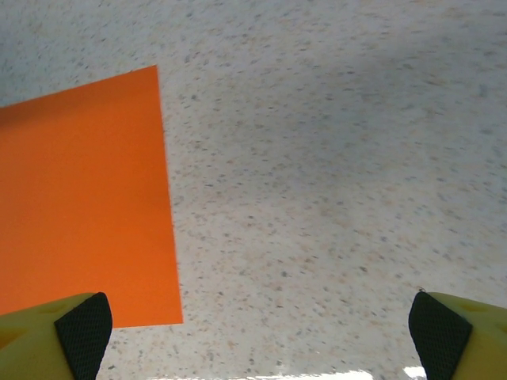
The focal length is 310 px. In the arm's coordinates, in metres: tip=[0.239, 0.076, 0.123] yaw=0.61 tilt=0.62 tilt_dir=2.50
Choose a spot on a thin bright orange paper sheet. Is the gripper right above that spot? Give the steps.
Thin bright orange paper sheet: at (87, 223)
Where the gripper would land: (297, 266)
Offset right in the image ~ -0.164 m
Offset up in the image ~ 0.031 m
Image right, in the arm's axes = (cos(yaw), sin(yaw)) = (cos(0.61), sin(0.61)) = (0.820, 0.573)
Image up, in the arm's axes = (-sin(yaw), cos(yaw)) = (-0.573, 0.820)
Move = offset right * image right + offset up * image up = -0.164 * (0.820, 0.573) + 0.031 * (-0.573, 0.820) = (-0.152, -0.069) m
Goal = tip + move = (0.239, 0.076) + (-0.152, -0.069) = (0.087, 0.007) m
Length of the move = sqrt((-0.152)**2 + (-0.069)**2) = 0.167 m
Lined up (within 0.02 m)? 0.167 >= 0.02, so no
